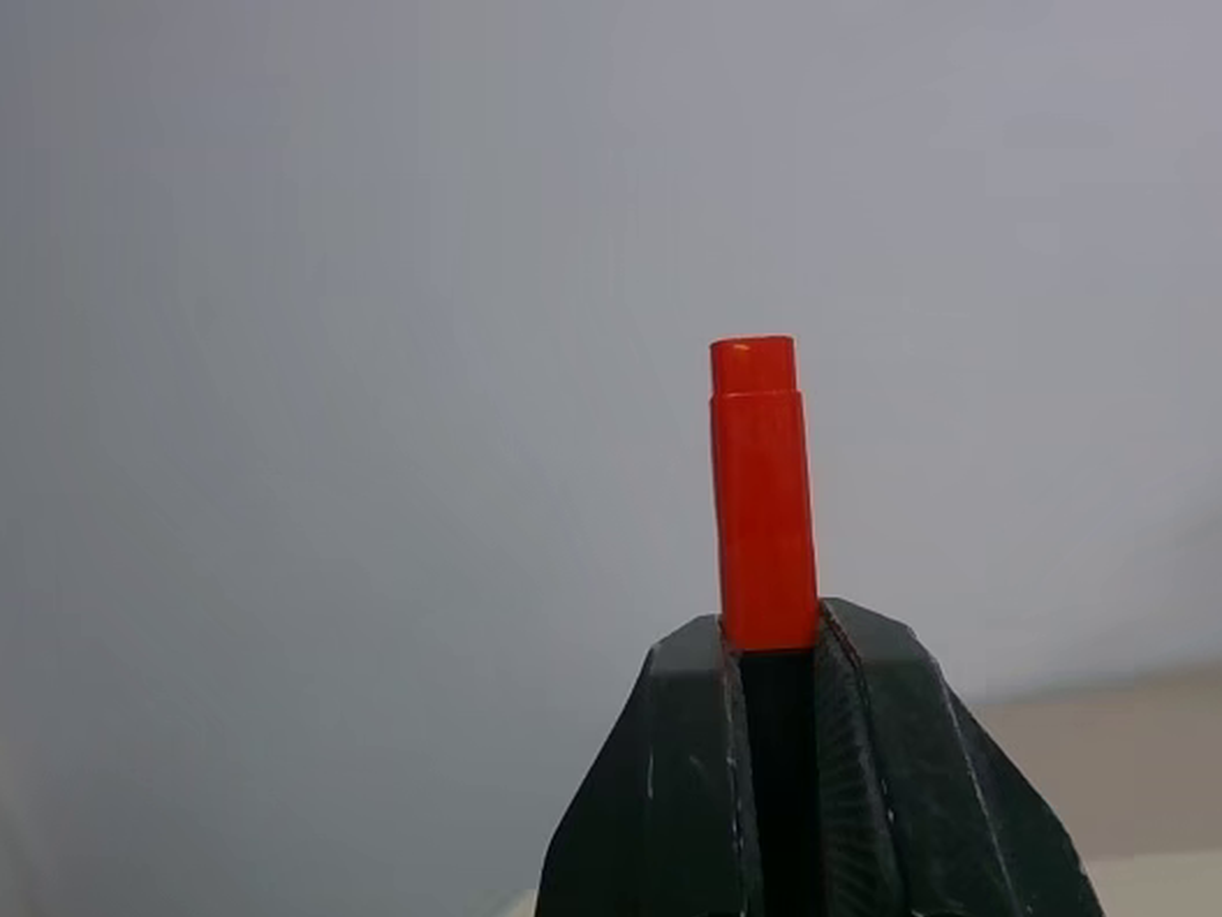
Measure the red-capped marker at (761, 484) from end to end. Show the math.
True size ≈ 3.4 cm
Endpoints: (752, 336), (772, 648)
Size in pixels = √((772 − 752)² + (648 − 336)²) = 313 px
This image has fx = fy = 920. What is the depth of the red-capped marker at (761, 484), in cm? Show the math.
Distance from the camera = focal length × true size ÷ size in pixels = 920 × 3.4 ÷ 313 = 10.0 cm
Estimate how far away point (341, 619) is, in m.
0.79
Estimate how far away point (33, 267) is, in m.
0.79
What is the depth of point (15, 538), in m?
0.80
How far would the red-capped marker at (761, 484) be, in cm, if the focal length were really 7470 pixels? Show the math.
Distance from the camera = focal length × true size ÷ size in pixels = 7470 × 3.4 ÷ 313 = 81.1 cm
